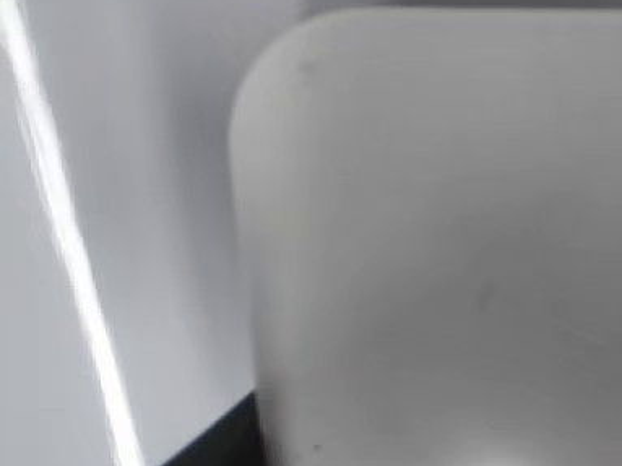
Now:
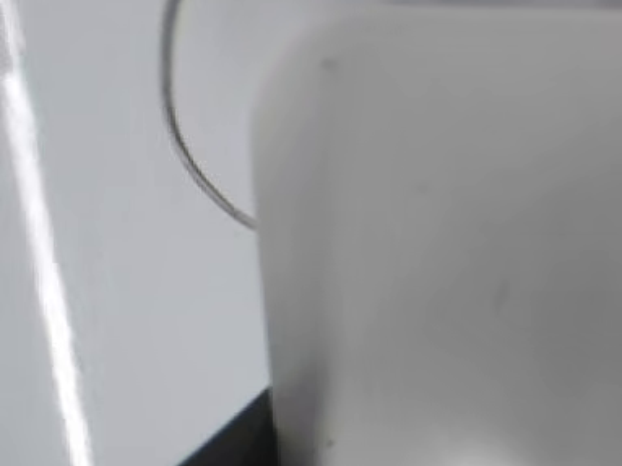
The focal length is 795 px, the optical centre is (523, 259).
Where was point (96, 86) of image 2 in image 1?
out of view
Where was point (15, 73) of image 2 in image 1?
out of view
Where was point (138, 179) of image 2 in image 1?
out of view
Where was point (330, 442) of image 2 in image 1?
moved
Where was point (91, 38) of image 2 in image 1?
out of view
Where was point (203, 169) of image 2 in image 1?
out of view
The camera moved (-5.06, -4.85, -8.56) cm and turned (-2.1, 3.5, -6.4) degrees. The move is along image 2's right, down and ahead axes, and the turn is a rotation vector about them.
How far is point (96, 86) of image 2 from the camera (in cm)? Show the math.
Match in image 1: out of view, so can't triangulate
Estimated depth: about 17.7 cm
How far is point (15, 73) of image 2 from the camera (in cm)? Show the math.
Match in image 1: out of view, so can't triangulate
Estimated depth: about 17.6 cm
